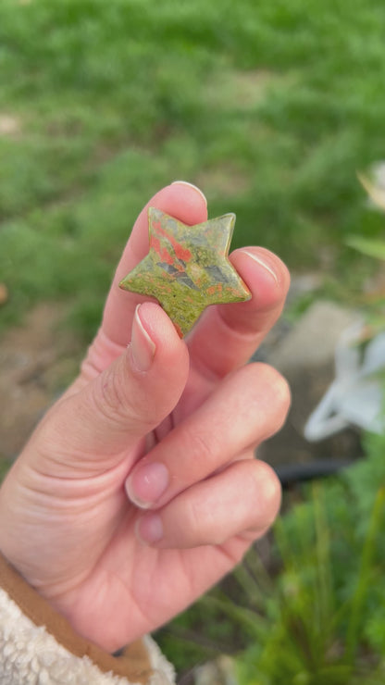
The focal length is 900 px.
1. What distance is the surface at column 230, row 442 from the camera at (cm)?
about 24.1 centimeters
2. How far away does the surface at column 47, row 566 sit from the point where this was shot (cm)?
about 23.8 centimeters
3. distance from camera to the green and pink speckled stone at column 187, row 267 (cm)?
about 21.7 centimeters
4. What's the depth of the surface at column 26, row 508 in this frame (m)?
about 0.232 meters
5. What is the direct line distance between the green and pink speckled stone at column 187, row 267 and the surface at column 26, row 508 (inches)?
about 3.0 inches
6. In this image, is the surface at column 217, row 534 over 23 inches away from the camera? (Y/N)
N
